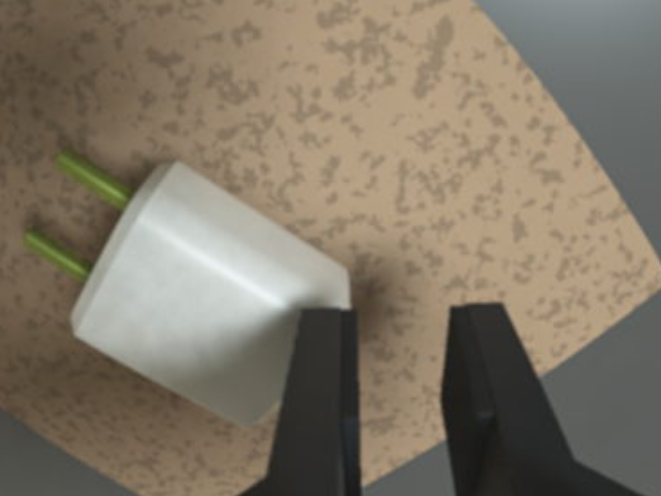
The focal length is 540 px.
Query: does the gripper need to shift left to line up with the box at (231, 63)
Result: yes
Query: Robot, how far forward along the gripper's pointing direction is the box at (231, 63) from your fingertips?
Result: ~0.026 m
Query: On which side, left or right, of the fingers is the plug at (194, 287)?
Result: left
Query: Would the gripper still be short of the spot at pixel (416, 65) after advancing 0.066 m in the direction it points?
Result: no
